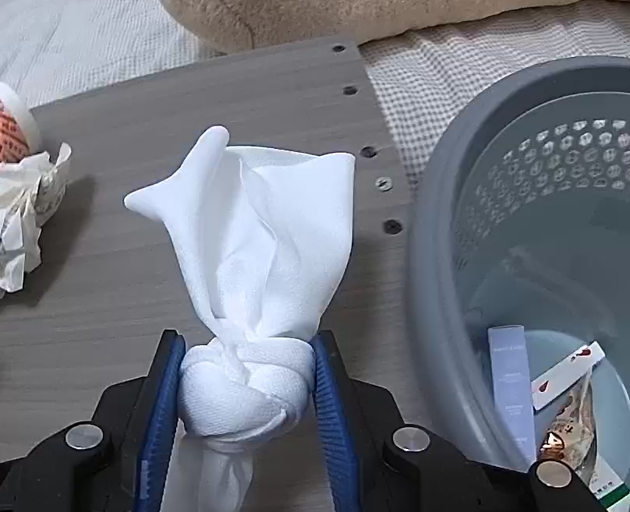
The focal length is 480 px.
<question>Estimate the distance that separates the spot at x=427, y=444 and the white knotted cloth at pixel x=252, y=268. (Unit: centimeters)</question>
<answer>6.5</answer>
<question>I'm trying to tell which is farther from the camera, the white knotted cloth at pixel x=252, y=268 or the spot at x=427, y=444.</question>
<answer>white knotted cloth at pixel x=252, y=268</answer>
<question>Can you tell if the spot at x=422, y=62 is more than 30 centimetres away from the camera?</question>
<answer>yes</answer>
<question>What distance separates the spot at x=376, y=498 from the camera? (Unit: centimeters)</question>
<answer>7.0</answer>
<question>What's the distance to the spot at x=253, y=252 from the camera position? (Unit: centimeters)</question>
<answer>12.5</answer>
